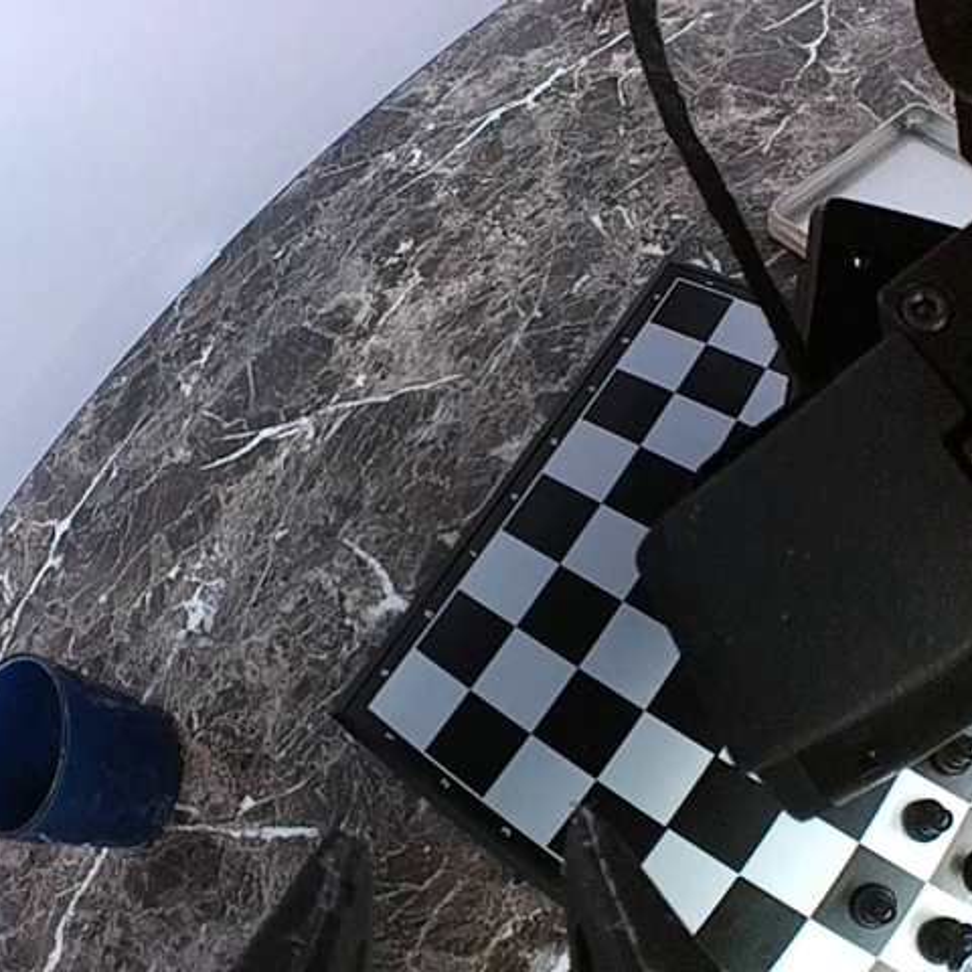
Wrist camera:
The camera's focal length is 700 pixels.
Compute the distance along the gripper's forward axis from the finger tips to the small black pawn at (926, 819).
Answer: 58 millimeters
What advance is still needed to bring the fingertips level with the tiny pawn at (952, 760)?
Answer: 70 millimeters
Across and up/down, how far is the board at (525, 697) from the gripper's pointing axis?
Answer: right by 25 millimeters, down by 95 millimeters
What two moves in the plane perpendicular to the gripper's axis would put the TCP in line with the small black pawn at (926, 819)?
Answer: right by 160 millimeters, down by 91 millimeters
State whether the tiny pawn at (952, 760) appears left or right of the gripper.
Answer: right
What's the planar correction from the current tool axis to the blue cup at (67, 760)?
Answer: left by 165 millimeters, down by 117 millimeters
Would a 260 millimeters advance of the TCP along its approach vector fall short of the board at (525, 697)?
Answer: no
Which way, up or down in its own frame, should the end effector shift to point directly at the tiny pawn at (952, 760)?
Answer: down
